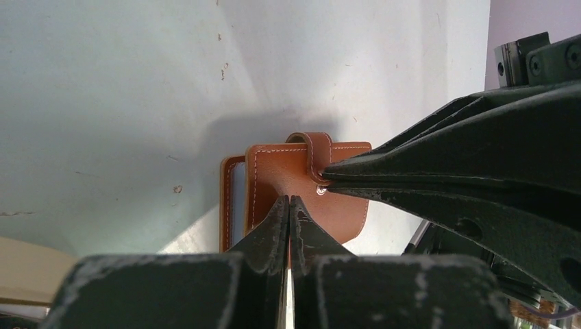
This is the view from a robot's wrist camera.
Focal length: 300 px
Q1. Please compare the spot at pixel column 280, row 19 and the spot at pixel column 33, row 227 and say which is nearer to the camera.
A1. Out of the spot at pixel column 280, row 19 and the spot at pixel column 33, row 227, closest to the camera is the spot at pixel column 33, row 227.

Q2. Please compare the spot at pixel column 9, row 177 and the spot at pixel column 256, row 273 and say which is nearer to the camera.
A2. Out of the spot at pixel column 9, row 177 and the spot at pixel column 256, row 273, closest to the camera is the spot at pixel column 256, row 273.

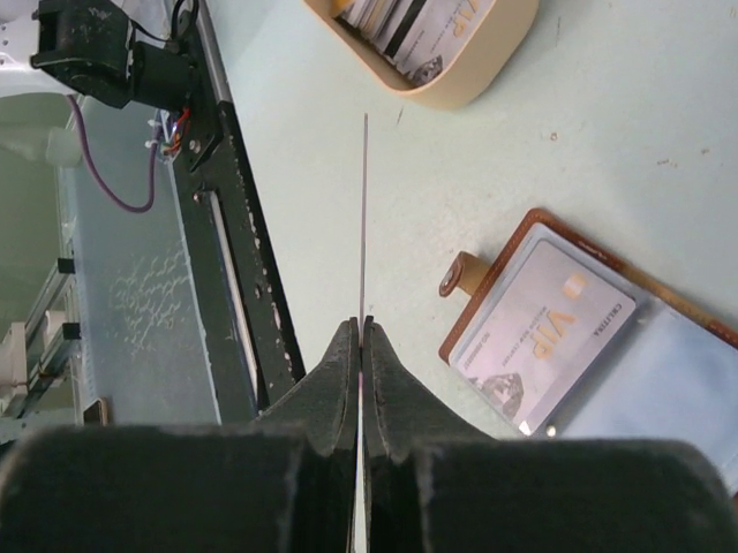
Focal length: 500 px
Q3. Please compare the spot at pixel column 0, row 111 and the spot at pixel column 182, row 138 and say which is nearer to the camera.
A3. Out of the spot at pixel column 0, row 111 and the spot at pixel column 182, row 138, closest to the camera is the spot at pixel column 182, row 138.

Q4. Please compare the spot at pixel column 460, row 257 and the spot at pixel column 12, row 53 and say which is nearer to the camera.
A4. Out of the spot at pixel column 460, row 257 and the spot at pixel column 12, row 53, closest to the camera is the spot at pixel column 460, row 257.

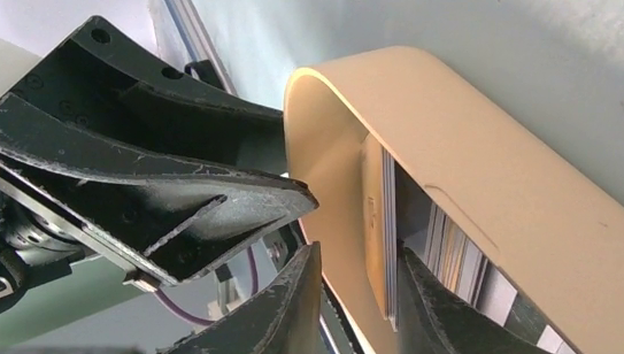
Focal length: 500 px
Q5. Please compare the spot at pixel column 30, row 25 and the spot at pixel column 582, row 245 and say which is nearer to the camera.
A5. Out of the spot at pixel column 30, row 25 and the spot at pixel column 582, row 245, closest to the camera is the spot at pixel column 582, row 245.

Q6. Please compare the spot at pixel column 493, row 178 and the spot at pixel column 474, row 345 and say which is nearer to the camera.
A6. Out of the spot at pixel column 493, row 178 and the spot at pixel column 474, row 345, closest to the camera is the spot at pixel column 474, row 345.

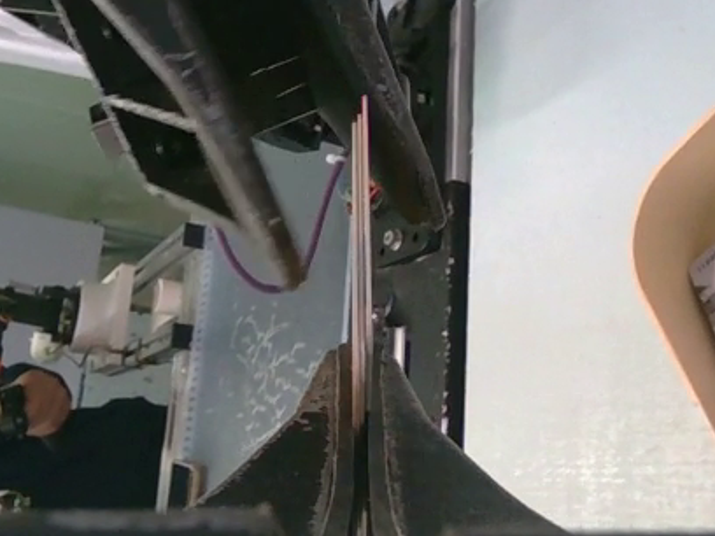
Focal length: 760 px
Q7. Please compare the spot at pixel column 106, row 81 and the spot at pixel column 687, row 195 and say which is nearer to the camera.
A7. Out of the spot at pixel column 106, row 81 and the spot at pixel column 687, row 195, closest to the camera is the spot at pixel column 106, row 81.

Q8. Please compare the spot at pixel column 586, row 153 and the spot at pixel column 4, row 98 and say which is nearer to the camera.
A8. Out of the spot at pixel column 586, row 153 and the spot at pixel column 4, row 98, closest to the camera is the spot at pixel column 586, row 153.

